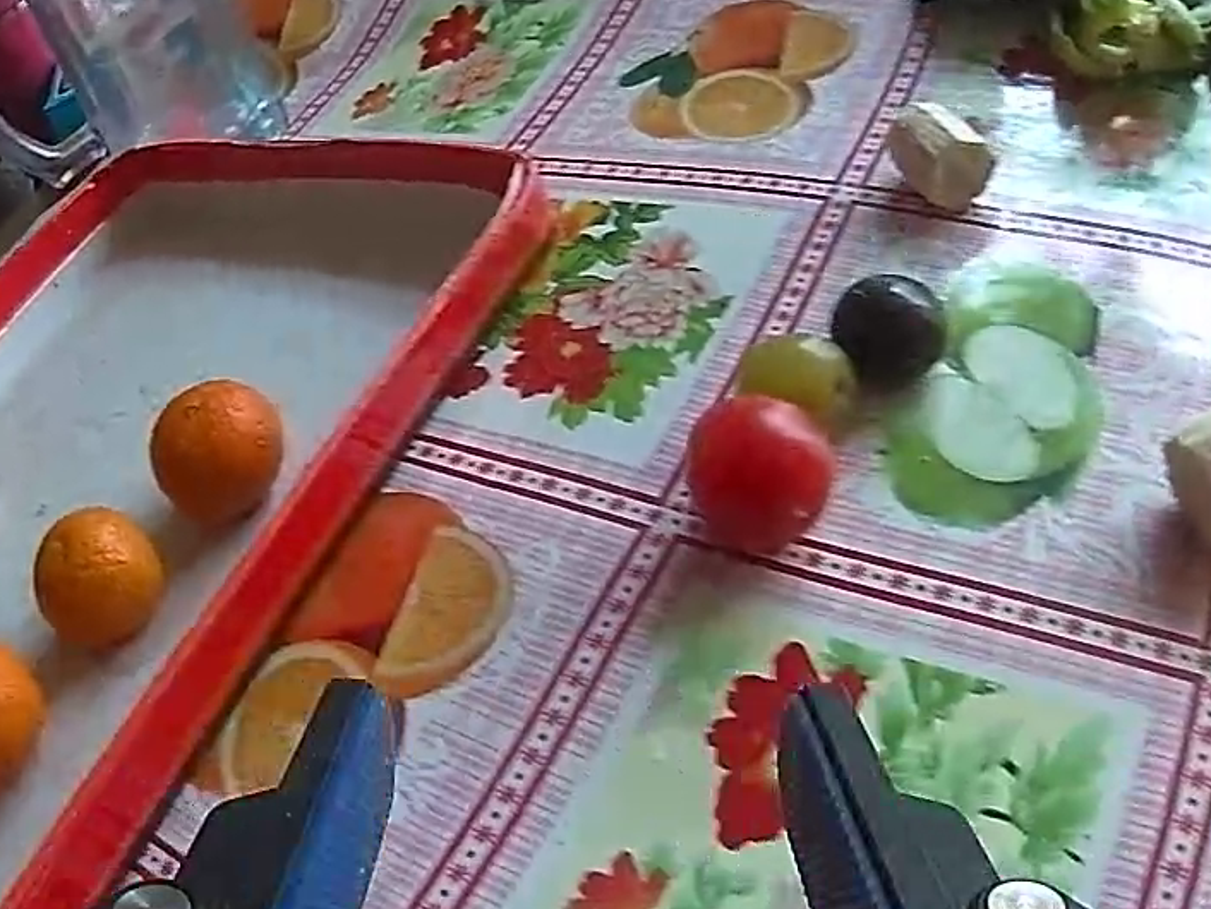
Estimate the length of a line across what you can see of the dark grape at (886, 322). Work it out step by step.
True span ≈ 2.7 cm
Edge pixels: (860, 278), (920, 378)
Span in pixels = √((920 − 860)² + (378 − 278)²) = 117 px
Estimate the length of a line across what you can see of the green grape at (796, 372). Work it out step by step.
True span ≈ 2.7 cm
Edge pixels: (745, 352), (855, 396)
Span in pixels = √((855 − 745)² + (396 − 352)²) = 118 px
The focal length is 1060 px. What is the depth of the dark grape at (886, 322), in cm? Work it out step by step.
Distance = focal length × true span ÷ span in pixels = 1060 × 2.7 ÷ 117 = 24.5 cm
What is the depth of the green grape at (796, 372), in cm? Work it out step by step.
Distance = focal length × true span ÷ span in pixels = 1060 × 2.7 ÷ 118 = 24.3 cm
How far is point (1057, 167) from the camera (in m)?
0.28
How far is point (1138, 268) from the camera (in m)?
0.25
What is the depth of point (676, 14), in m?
0.39
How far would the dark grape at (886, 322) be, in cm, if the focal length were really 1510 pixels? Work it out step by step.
Distance = focal length × true span ÷ span in pixels = 1510 × 2.7 ÷ 117 = 34.8 cm
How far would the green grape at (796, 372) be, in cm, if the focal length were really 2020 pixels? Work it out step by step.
Distance = focal length × true span ÷ span in pixels = 2020 × 2.7 ÷ 118 = 46.2 cm
